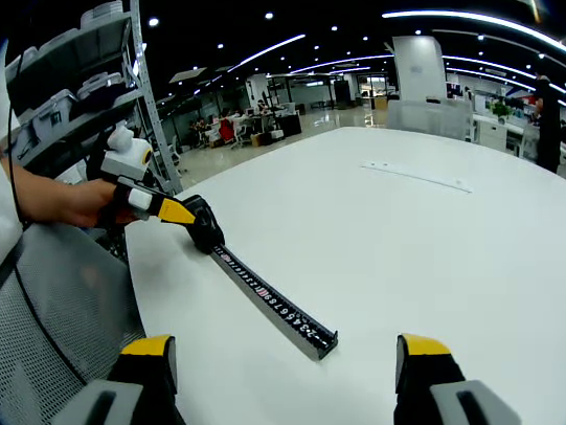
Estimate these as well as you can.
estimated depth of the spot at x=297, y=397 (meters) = 0.13
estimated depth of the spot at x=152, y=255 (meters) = 0.38
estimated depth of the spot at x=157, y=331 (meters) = 0.22
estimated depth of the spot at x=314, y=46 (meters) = 4.96
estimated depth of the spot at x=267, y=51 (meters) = 4.82
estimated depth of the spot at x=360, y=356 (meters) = 0.16
